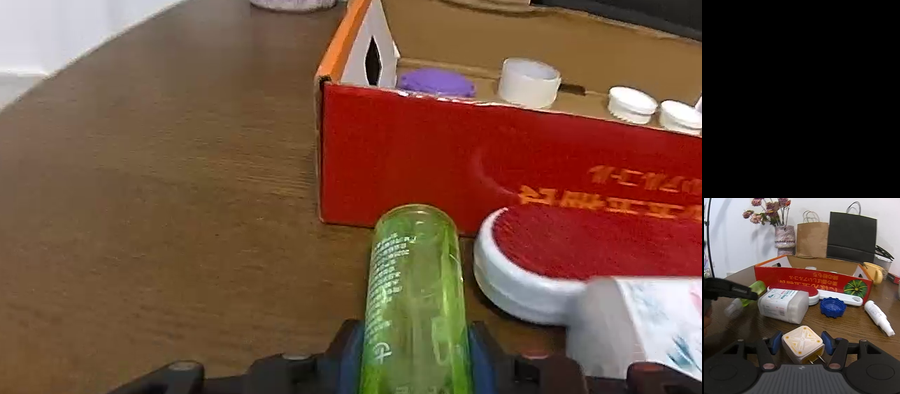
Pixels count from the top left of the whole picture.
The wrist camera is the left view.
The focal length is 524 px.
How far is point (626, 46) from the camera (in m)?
0.406
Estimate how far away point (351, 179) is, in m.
0.223
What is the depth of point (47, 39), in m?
0.683
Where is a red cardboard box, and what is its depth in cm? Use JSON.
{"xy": [559, 172], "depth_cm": 21.9}
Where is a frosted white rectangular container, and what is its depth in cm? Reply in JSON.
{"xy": [692, 339], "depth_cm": 14.4}
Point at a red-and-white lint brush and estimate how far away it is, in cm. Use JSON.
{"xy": [602, 259], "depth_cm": 19.7}
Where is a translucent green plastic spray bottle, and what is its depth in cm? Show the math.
Location: (417, 318)
Edge pixels: (364, 339), (467, 339)
Size in the image = 467 - 364 = 103 px
Real size: about 2.7 cm
Depth = focal length * real size / size in the image = 524 * 2.7 / 103 = 13.7 cm
